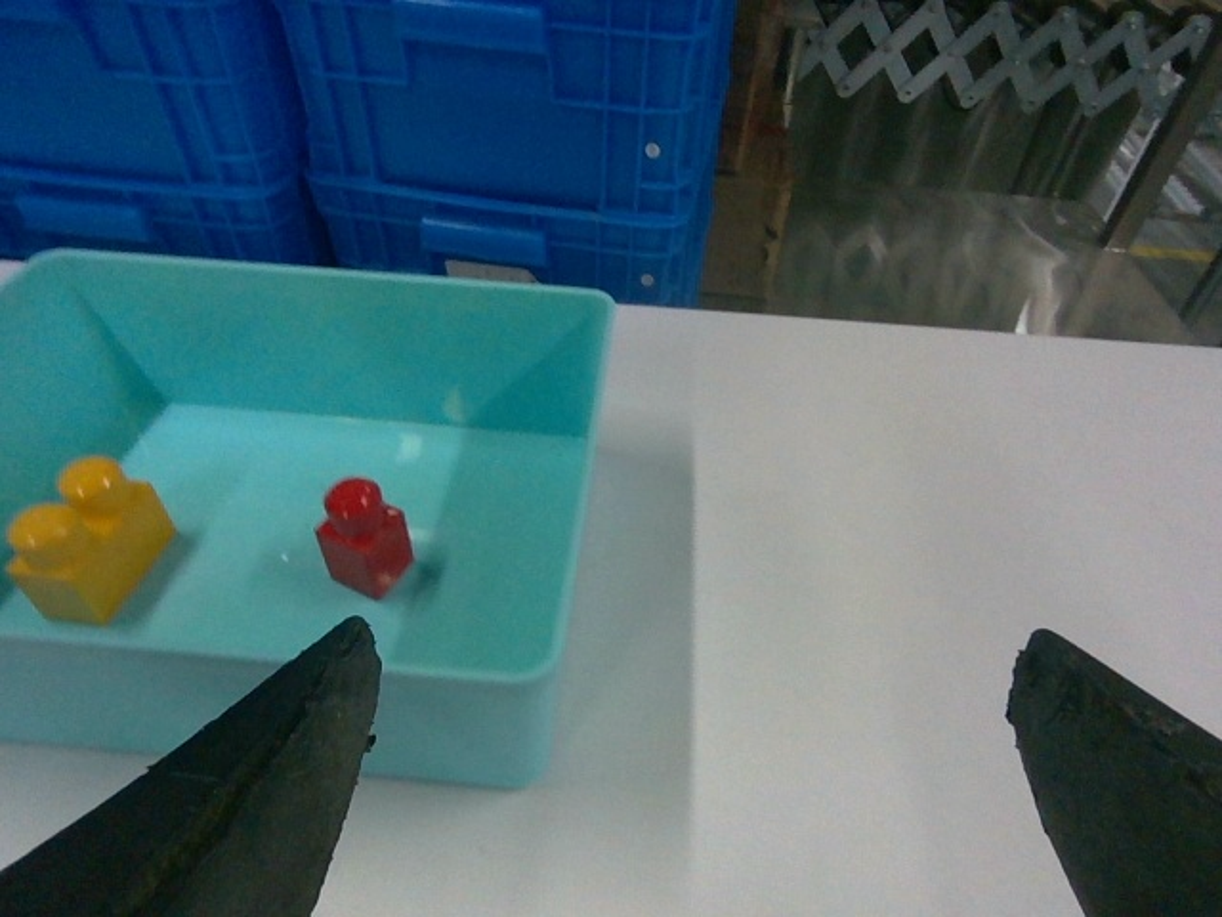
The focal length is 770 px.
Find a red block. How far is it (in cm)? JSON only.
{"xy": [365, 535], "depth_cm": 35.6}
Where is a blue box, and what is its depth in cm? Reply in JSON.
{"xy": [573, 400], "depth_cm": 45.1}
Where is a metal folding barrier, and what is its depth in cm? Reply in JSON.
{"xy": [991, 60], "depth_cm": 131.2}
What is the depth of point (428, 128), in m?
0.573
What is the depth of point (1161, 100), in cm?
132.7
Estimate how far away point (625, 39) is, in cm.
50.6
